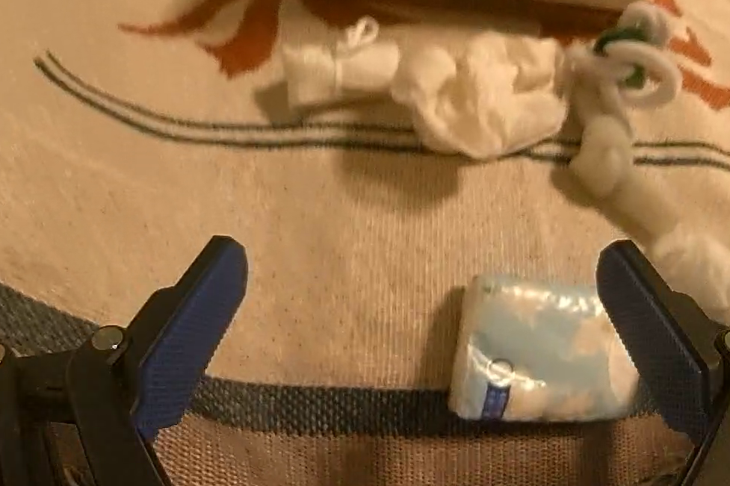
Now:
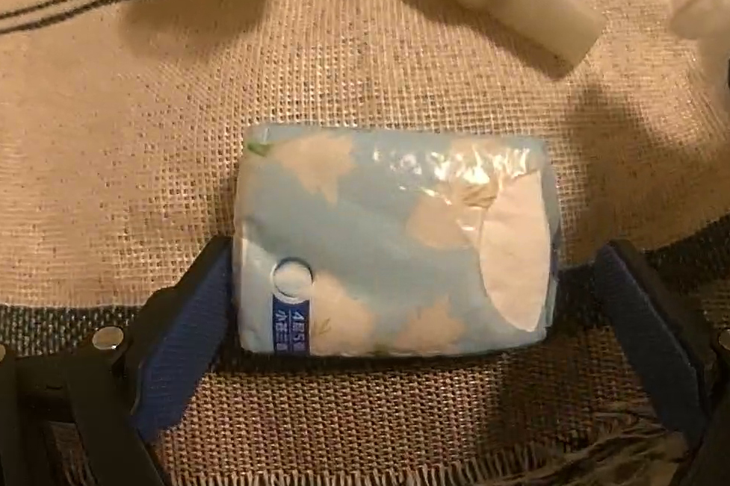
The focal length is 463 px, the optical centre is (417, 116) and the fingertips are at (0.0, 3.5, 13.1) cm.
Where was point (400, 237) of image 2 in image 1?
[567, 348]
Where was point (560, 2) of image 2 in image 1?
[658, 199]
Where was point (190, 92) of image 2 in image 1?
[408, 237]
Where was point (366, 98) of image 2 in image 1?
[534, 255]
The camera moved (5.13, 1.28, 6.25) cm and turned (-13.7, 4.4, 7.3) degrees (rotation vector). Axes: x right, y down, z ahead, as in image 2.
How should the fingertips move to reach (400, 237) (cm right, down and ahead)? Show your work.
Match in image 1: (567, 348)
Lens distortion: too large to triangulate
Depth ≈ 9.7 cm
Right of the camera = (x − centre x) × depth / focal length = (400 − 417) × 9.7 / 463 = -0.4 cm
Down from the camera = (y − centre y) × depth / focal length = (237 − 116) × 9.7 / 463 = 2.5 cm
Offset = (right, down, depth) − fingertips = (-0.4, 2.5, 9.7) − (0.0, 3.5, 13.1) = (-0.4, -1.0, -3.4) cm
Between the fingers? maybe
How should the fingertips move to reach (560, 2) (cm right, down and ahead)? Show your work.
Match in image 1: (658, 199)
Lens distortion: too large to triangulate
Depth ≈ 13.7 cm
Right of the camera ≈ 4.5 cm
Down from the camera ≈ -3.6 cm
Offset = (right, down, depth) − fingertips = (4.5, -3.6, 13.7) − (0.0, 3.5, 13.1) = (4.5, -7.1, 0.6) cm
Between the fingers? no
